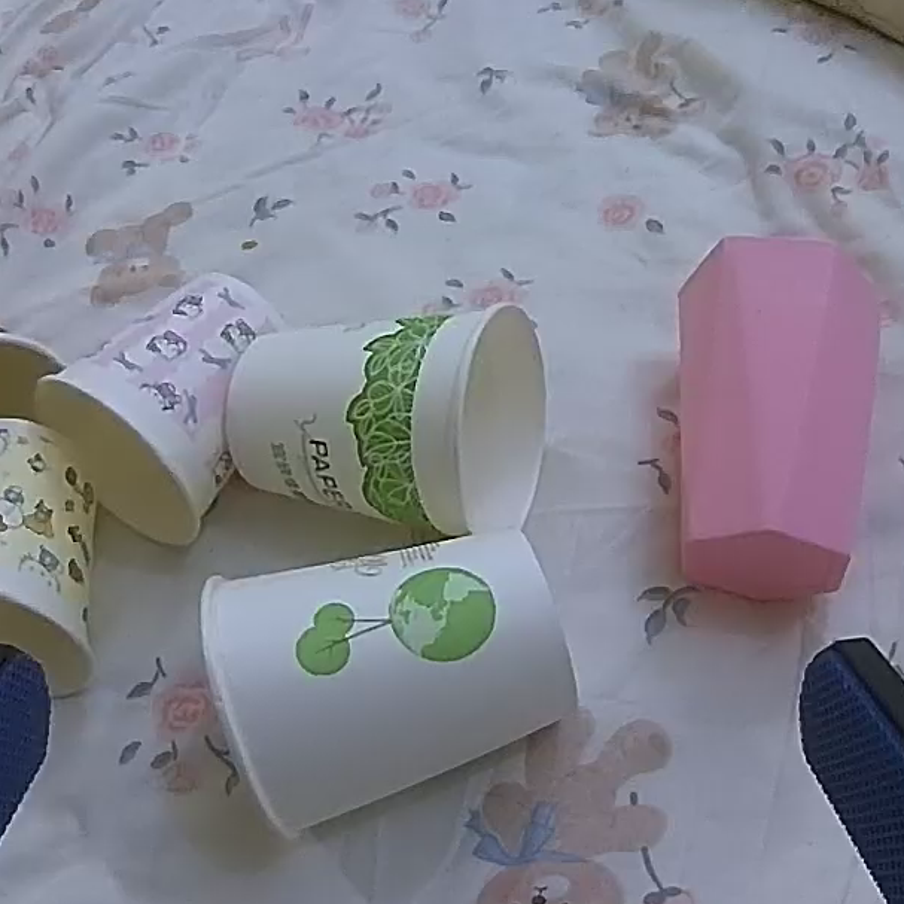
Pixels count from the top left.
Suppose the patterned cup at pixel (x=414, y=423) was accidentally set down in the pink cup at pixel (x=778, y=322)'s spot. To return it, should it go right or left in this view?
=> left
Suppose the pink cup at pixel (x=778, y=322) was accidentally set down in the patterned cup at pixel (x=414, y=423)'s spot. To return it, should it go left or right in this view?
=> right
